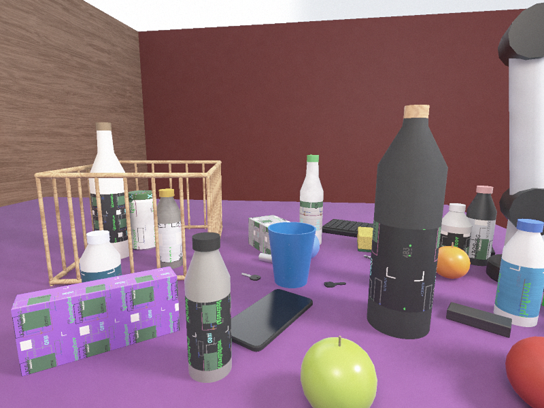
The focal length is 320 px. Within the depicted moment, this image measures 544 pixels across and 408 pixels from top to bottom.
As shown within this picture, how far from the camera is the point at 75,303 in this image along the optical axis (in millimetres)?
377

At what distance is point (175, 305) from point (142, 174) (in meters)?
0.247

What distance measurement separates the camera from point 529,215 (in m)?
0.568

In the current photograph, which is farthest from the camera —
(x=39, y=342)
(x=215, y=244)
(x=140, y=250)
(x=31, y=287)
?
(x=140, y=250)

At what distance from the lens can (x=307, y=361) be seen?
31.1cm

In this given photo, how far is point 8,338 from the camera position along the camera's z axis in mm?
432

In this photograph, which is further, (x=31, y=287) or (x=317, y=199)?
(x=317, y=199)

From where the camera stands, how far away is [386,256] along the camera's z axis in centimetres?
43.1

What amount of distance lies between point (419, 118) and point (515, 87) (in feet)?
1.011

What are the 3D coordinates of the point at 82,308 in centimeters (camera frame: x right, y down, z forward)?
(-22.6, 12.5, 38.2)

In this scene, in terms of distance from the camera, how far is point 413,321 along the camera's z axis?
16.99 inches

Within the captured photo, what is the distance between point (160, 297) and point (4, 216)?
3.422 ft

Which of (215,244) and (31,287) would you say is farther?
(31,287)

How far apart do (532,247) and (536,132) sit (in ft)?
0.757

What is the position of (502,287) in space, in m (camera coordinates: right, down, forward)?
(0.349, 0.126, 0.484)

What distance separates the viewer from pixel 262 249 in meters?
0.770

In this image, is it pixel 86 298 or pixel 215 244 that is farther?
pixel 86 298

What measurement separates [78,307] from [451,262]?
0.614 meters

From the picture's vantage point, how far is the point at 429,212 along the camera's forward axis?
0.404m

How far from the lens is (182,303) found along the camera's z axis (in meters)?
0.528

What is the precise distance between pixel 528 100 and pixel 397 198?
14.22 inches

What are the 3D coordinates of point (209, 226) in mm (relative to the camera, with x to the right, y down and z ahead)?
(-117, 41, 595)

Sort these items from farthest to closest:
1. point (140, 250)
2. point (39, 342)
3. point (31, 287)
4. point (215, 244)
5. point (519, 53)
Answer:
point (140, 250), point (31, 287), point (519, 53), point (39, 342), point (215, 244)
